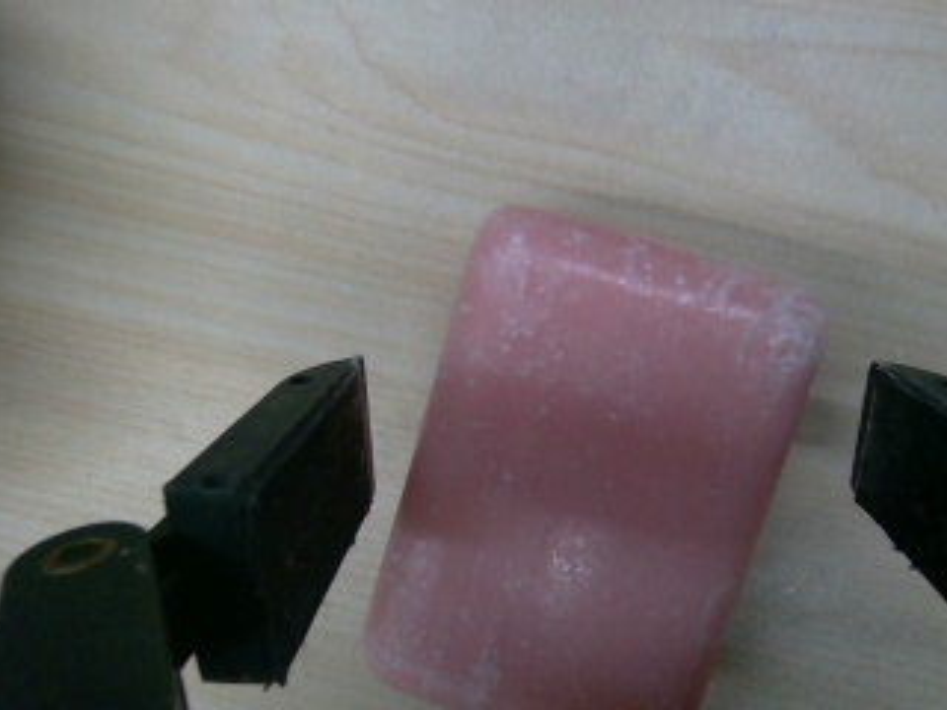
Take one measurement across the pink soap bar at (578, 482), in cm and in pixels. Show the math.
True span ≈ 5.0 cm
Endpoints: (421, 438), (757, 534)
Apparent span = √((757 − 421)² + (534 − 438)²) = 349 px
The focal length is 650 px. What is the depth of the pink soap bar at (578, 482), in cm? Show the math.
Depth = focal length × true span / apparent span = 650 × 5.0 / 349 = 9.3 cm
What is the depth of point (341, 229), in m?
0.122
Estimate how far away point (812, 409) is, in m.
0.116
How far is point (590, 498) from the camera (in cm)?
9.1
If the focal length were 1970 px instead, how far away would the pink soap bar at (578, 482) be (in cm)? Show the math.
Depth = focal length × true span / apparent span = 1970 × 5.0 / 349 = 28.2 cm
